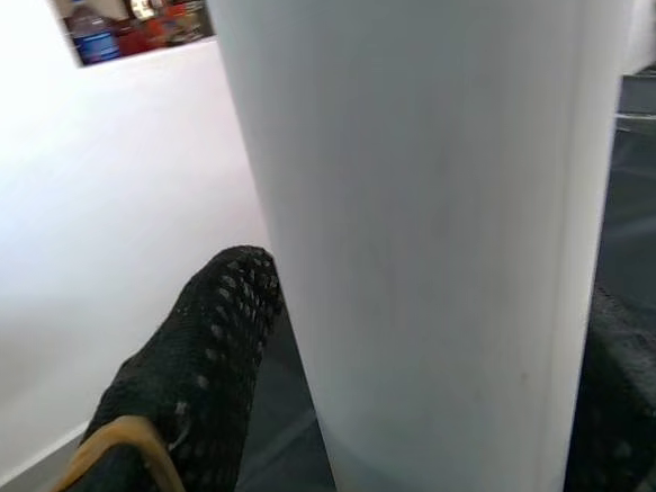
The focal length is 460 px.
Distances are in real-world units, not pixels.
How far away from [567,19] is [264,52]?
27 millimetres

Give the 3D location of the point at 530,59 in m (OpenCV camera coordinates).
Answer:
(0.018, -0.016, 0.039)

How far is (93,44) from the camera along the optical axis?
84.8 cm

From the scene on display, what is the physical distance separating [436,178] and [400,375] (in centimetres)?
2.4

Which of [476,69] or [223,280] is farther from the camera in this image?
[223,280]

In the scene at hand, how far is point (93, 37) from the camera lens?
845 mm

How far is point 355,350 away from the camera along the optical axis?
0.180 feet

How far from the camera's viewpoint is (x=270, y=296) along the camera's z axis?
0.09 metres

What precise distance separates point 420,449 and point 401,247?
0.03 m

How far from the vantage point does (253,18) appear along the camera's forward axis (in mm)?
42

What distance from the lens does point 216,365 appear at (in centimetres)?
6.4

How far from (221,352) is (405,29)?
1.90 inches

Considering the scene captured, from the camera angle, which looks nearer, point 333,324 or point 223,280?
point 333,324

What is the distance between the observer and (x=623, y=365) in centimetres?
5.8

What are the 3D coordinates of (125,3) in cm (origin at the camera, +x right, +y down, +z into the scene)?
(-38.7, -46.3, 86.7)

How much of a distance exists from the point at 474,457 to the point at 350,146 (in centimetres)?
4.0

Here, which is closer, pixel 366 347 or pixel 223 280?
pixel 366 347

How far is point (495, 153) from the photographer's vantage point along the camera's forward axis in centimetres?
4.3

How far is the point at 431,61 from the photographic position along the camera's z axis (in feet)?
0.13

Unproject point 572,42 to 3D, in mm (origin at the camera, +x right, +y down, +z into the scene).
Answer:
(22, -18, 39)
